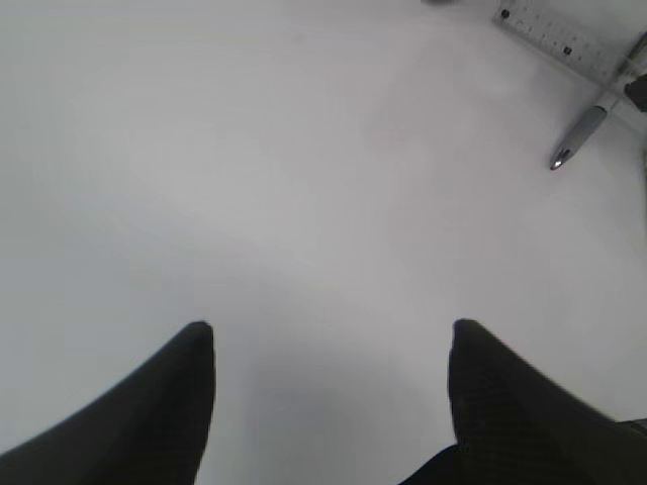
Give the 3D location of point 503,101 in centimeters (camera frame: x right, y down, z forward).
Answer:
(11.9, -8.3, 33.2)

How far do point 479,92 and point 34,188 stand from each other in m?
0.276

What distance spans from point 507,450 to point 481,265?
0.247 metres

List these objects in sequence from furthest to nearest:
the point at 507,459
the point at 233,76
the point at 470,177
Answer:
the point at 470,177, the point at 233,76, the point at 507,459

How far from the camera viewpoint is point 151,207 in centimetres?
28.9

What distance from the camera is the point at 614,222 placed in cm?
34.3

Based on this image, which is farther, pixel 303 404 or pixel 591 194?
pixel 591 194

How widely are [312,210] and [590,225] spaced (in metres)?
0.191

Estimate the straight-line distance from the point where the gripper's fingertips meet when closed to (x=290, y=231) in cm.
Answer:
18.6

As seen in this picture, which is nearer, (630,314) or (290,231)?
(290,231)

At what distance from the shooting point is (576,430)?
0.243 feet

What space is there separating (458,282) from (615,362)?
0.406ft

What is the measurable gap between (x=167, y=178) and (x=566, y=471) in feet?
0.864

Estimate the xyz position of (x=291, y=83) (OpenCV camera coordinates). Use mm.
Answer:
(-20, -88, 307)

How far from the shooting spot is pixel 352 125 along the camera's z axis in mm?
313

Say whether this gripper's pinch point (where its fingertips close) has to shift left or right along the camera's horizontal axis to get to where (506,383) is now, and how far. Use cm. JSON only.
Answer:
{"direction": "right", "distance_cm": 3.0}

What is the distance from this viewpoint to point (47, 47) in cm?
28.3

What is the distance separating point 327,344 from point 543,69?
23.2cm

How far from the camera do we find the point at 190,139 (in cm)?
29.5

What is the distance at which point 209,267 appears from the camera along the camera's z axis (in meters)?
0.293

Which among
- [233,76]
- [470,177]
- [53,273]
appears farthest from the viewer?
[470,177]

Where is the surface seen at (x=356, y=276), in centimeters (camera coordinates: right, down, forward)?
(2.0, 3.1, 30.8)

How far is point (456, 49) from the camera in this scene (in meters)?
0.327

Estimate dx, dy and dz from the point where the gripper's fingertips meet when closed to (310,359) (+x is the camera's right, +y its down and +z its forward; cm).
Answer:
(-1.0, 4.9, 18.0)

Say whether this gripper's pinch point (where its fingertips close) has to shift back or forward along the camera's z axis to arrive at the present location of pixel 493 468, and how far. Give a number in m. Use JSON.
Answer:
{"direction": "back", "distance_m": 0.026}

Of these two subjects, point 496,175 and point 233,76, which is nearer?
point 233,76

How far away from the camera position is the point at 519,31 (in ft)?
1.101
